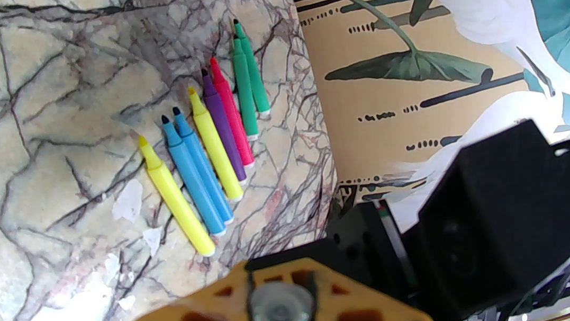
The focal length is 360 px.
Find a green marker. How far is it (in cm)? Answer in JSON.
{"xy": [255, 78], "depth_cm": 41.5}
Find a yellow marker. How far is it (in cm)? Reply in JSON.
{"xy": [156, 169], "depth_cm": 24.7}
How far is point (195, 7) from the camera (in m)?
0.344
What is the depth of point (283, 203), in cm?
46.9
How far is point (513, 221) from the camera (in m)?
0.064
